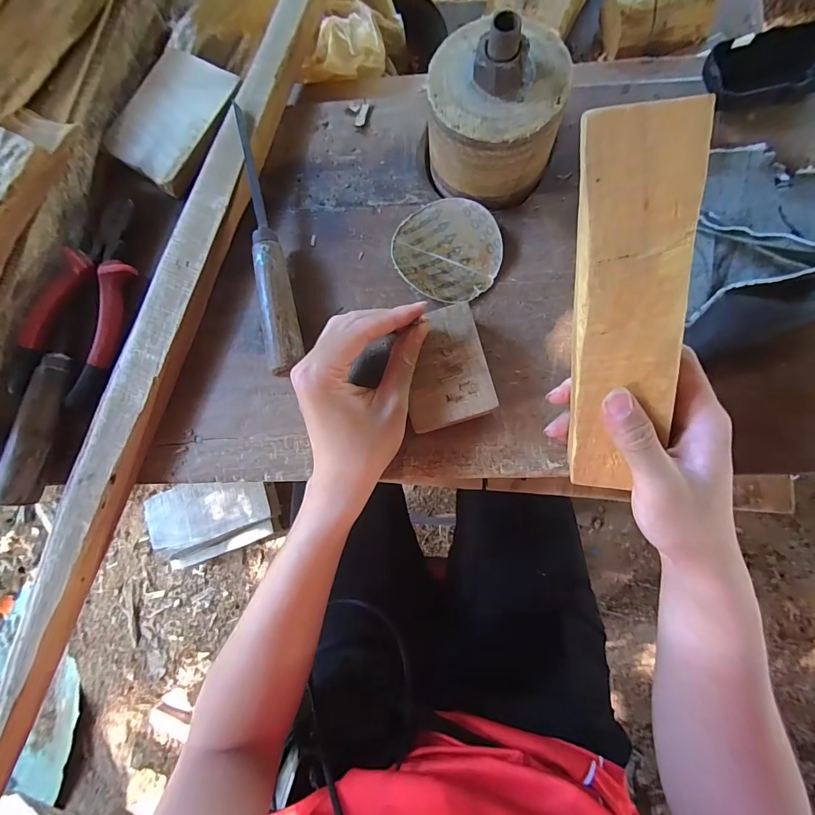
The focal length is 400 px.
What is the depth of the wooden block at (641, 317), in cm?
21.8
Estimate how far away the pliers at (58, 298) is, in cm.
34.3
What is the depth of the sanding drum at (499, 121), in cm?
30.0
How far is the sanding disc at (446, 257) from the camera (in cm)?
33.2
